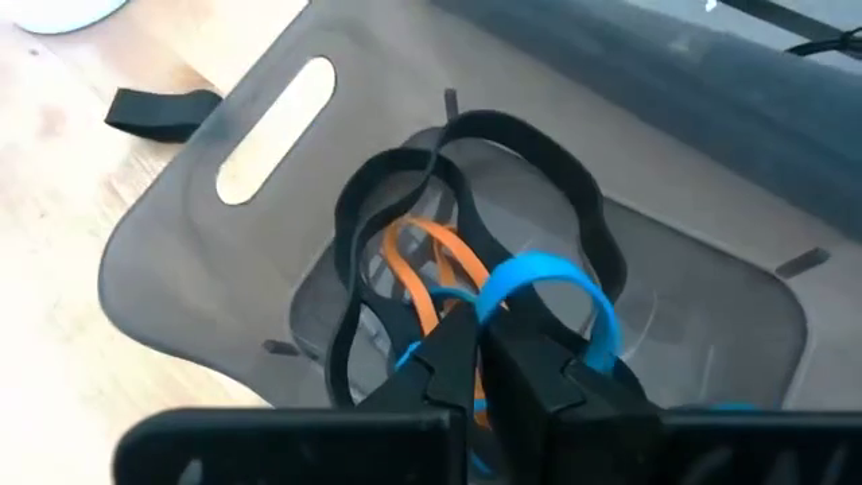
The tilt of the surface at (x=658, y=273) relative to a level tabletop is 3 degrees.
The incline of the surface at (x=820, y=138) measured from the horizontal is 57 degrees.
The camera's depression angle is 68 degrees.
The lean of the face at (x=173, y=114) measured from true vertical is 84 degrees.
